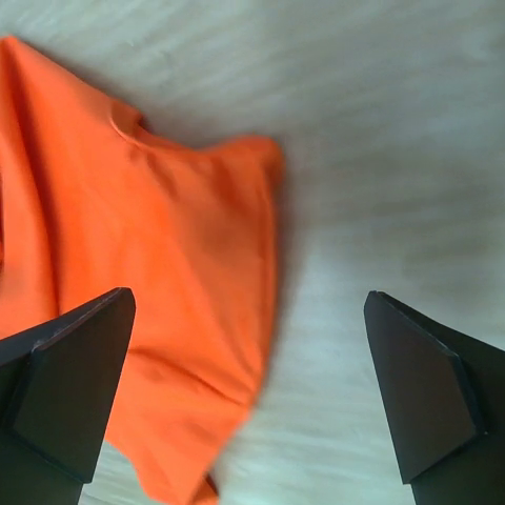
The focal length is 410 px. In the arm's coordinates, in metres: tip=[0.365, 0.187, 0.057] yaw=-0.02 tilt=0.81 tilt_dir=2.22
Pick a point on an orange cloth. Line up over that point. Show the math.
Orange cloth: pixel (53, 204)
Where the gripper would land: (300, 271)
Error right in the picture ≈ -0.151 m
Error up in the picture ≈ 0.019 m
Picture right, in the arm's axes = (cos(yaw), sin(yaw)) = (cos(-0.02), sin(-0.02)) = (1.000, -0.020)
Picture up, in the arm's axes = (-sin(yaw), cos(yaw)) = (0.020, 1.000)
Move = error right × picture right + error up × picture up = -0.151 × (1.000, -0.020) + 0.019 × (0.020, 1.000) = (-0.151, 0.022) m
New position = tip + move = (0.365, 0.187) + (-0.151, 0.022) = (0.214, 0.209) m
Distance to move = √((-0.151)² + 0.022²) = 0.153 m
Lined up to begin with (within 0.02 m)? 0.153 ≥ 0.02, so no
